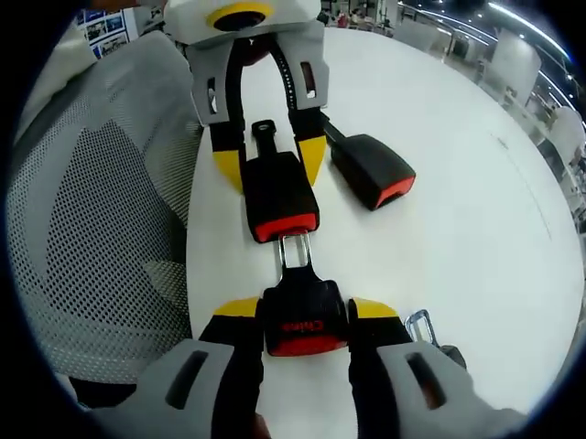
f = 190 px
Which is closest to the camera between pixel (343,279) and pixel (417,189)? Tell me briefly.

Out of pixel (343,279) and pixel (417,189), closest to the camera is pixel (343,279).

Which is nearer in depth, pixel (438,296) or pixel (431,248)? Tell me briefly.

In the depth comparison of pixel (438,296) and pixel (431,248), the closer one is pixel (438,296).

Work out how far pixel (393,188) is from the camera's viewpoint. A rough figure will do. Tell me briefly.

Looking through the camera, pixel (393,188) is about 0.15 m away.

What distance is there between pixel (431,248) and pixel (343,279)? A rough figure will do. Tell me briefly.

In the real scene, pixel (431,248) and pixel (343,279) are separated by 0.09 m, point to point.

Depth reading at pixel (360,225)? A rough figure will do. Tell me briefly.

From the viewpoint of this photo, pixel (360,225) is 0.16 m away.

